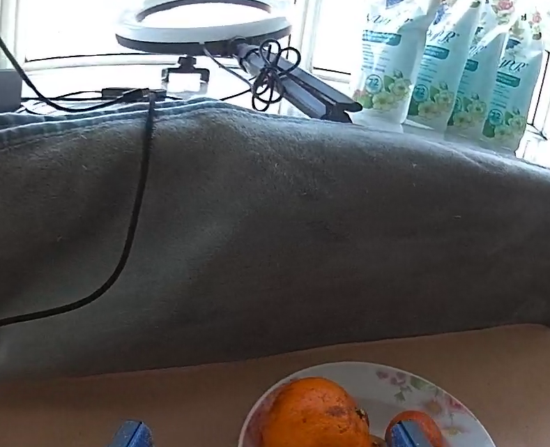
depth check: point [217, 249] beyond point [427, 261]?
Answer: nope
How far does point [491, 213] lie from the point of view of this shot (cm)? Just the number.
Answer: 33.5
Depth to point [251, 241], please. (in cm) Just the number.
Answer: 26.4
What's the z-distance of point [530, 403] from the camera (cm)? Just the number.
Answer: 32.3
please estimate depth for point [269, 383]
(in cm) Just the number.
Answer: 30.3
